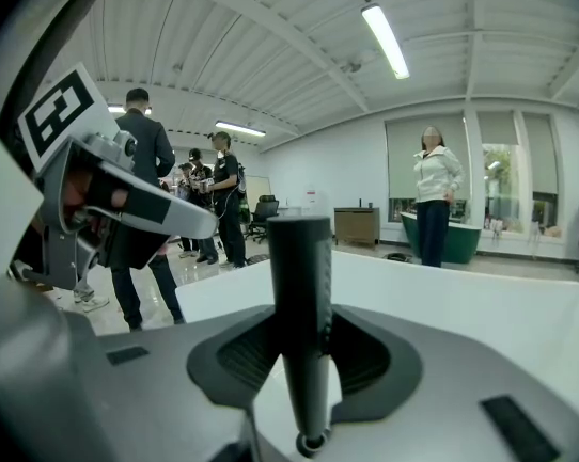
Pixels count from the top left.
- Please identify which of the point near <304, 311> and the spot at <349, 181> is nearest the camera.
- the point near <304, 311>
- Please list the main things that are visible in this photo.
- The photo shows a gripper, a black cylindrical object, a white table, several people, a wheeled office chair, a cabinet, a green tub, windows and ceiling lights.
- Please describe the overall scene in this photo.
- The photo is a wide-angle view of a bright indoor room with white walls and a ribbed white ceiling. A gripper and a dark upright object fill the foreground above a white table, and a device bearing a black-and-white square marker is on the left. People stand around the room, with furniture and windows in the background.
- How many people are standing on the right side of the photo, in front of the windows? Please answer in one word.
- One
